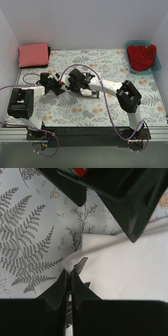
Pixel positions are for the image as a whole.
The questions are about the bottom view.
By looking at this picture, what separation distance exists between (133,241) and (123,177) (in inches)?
2.89

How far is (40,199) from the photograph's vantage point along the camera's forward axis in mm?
187

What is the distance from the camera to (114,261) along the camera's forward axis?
0.669 feet

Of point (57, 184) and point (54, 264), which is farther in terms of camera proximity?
point (54, 264)

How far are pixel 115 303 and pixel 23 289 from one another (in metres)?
0.198

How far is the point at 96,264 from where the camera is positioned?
19.8cm

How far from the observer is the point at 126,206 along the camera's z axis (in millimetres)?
69

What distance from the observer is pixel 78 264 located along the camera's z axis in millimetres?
187

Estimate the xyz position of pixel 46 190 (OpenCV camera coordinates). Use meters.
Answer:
(-0.046, -0.076, 0.187)

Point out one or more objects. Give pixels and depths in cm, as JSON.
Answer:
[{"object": "white shirt", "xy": [142, 262], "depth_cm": 21.5}]

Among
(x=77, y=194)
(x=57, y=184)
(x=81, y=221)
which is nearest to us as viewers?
(x=57, y=184)

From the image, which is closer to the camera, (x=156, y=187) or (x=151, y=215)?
(x=156, y=187)

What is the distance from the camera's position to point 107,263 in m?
0.202

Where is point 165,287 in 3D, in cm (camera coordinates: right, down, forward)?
(11.4, 5.0, 22.6)

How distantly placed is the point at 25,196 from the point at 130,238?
0.445 ft

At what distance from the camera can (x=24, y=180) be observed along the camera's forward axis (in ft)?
0.590

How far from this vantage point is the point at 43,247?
0.199 metres

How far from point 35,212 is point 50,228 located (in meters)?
0.027
